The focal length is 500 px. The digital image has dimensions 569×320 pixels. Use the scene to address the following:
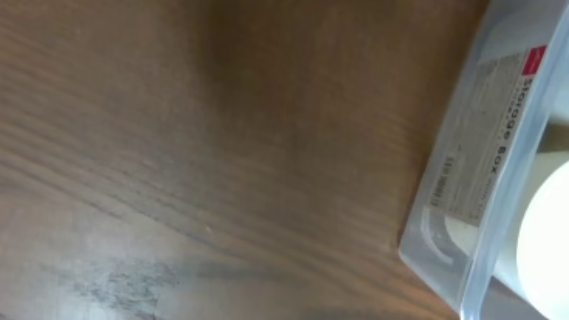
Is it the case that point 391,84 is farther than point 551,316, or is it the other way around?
point 391,84

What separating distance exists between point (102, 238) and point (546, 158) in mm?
215

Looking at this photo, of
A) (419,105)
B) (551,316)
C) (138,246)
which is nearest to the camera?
(551,316)

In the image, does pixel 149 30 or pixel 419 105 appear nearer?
pixel 149 30

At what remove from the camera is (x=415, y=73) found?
280mm

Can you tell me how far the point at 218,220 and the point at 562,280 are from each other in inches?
6.46

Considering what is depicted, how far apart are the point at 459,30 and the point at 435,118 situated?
0.164ft

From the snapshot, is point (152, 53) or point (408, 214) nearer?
point (152, 53)

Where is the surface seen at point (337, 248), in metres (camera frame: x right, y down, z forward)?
(0.030, 0.050, 0.280)

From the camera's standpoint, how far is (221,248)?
0.880 ft

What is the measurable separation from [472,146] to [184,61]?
14.6 centimetres

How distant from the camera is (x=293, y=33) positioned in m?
0.27

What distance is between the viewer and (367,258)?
0.28 metres

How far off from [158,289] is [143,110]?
0.310 feet

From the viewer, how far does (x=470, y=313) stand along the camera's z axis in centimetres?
19.2

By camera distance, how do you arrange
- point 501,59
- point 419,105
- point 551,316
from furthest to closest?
point 419,105 > point 501,59 > point 551,316

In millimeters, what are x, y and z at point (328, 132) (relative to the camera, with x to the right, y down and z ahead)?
(24, -15, 274)

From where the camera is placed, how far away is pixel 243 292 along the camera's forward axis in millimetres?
272

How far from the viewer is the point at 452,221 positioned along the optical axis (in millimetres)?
225

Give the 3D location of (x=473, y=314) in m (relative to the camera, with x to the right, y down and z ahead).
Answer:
(0.074, 0.060, 0.191)

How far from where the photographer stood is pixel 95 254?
256 mm

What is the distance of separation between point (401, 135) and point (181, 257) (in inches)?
5.40

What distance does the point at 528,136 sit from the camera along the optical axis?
0.19 m
